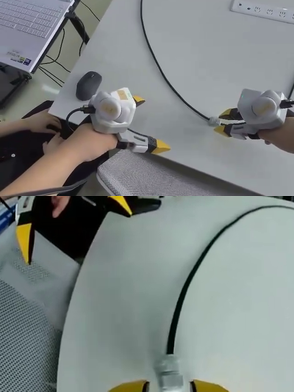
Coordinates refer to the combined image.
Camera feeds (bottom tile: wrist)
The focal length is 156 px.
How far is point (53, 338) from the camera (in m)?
0.185
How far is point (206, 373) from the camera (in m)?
0.126
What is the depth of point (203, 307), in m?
0.166
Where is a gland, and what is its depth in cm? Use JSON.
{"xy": [168, 373], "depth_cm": 11.4}
